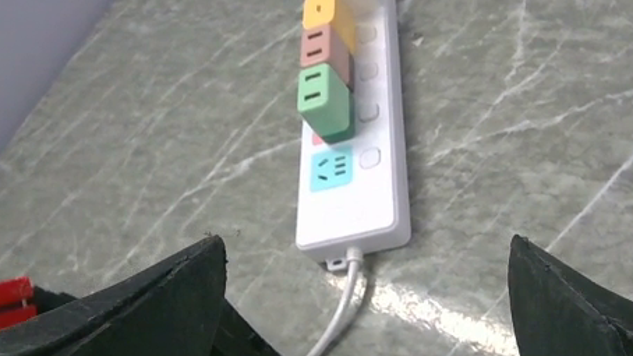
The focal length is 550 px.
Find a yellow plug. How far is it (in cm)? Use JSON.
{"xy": [324, 9], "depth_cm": 43.3}
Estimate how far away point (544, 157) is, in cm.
37.7
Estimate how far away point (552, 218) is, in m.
0.353
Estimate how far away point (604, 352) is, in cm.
8.3
